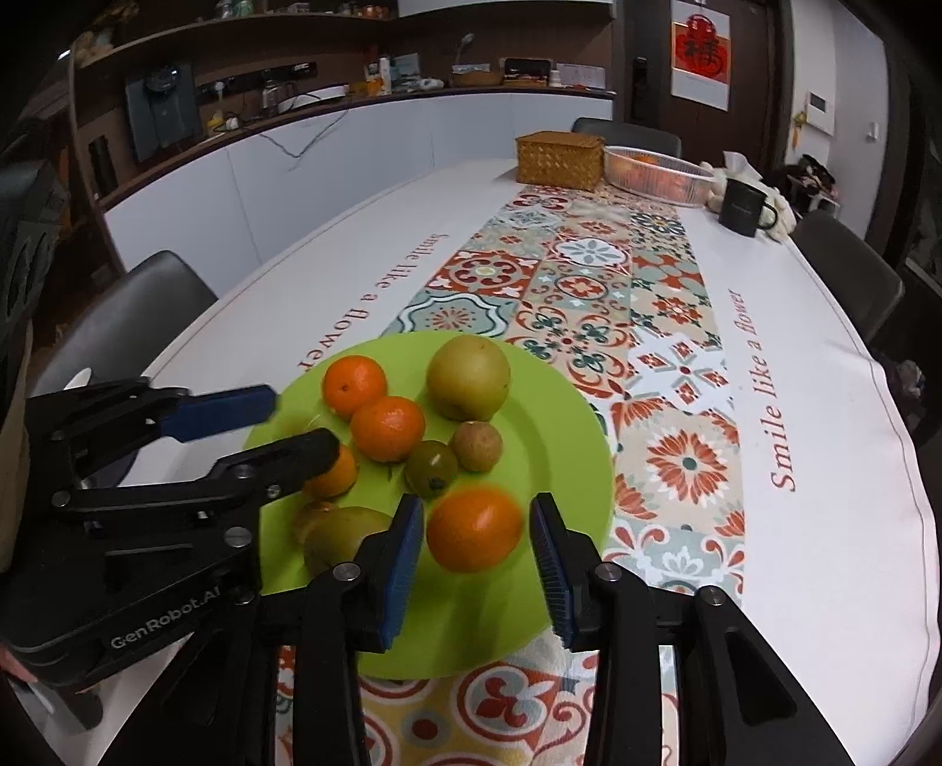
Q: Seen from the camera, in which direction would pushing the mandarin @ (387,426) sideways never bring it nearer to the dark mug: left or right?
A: left
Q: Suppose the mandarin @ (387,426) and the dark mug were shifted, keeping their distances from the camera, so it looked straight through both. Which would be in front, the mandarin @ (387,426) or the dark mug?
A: the mandarin
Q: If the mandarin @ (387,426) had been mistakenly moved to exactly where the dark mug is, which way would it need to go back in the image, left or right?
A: left
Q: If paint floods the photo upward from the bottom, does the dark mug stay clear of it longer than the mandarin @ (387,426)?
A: yes
